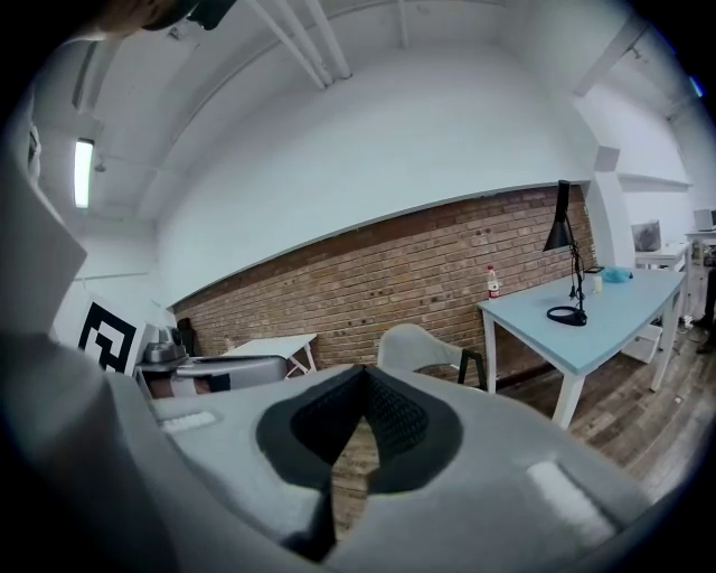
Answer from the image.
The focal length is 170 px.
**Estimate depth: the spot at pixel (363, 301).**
117.8 cm

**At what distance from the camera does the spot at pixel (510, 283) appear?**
91.3 cm

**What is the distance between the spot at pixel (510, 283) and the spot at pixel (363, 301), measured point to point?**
102.5 cm

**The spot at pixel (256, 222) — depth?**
118.3 cm

